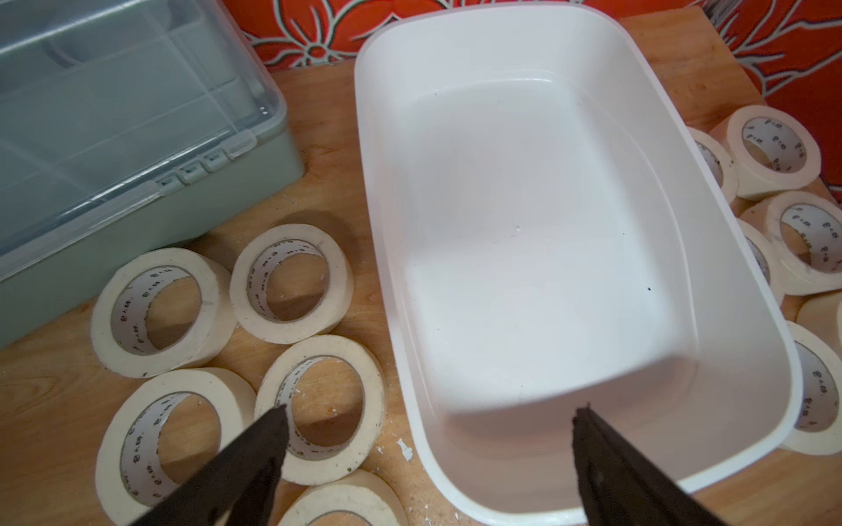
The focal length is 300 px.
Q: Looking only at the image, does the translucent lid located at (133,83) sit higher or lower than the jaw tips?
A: higher
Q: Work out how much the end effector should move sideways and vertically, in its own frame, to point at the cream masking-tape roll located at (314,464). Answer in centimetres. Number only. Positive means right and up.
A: [-9.5, -17.7]
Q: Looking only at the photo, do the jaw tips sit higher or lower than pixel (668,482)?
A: higher
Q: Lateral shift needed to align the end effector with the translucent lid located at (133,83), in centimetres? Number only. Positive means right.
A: -18.0
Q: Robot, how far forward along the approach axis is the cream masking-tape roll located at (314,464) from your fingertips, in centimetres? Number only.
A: 8.8
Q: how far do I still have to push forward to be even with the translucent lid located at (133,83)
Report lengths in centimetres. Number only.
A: 14.4
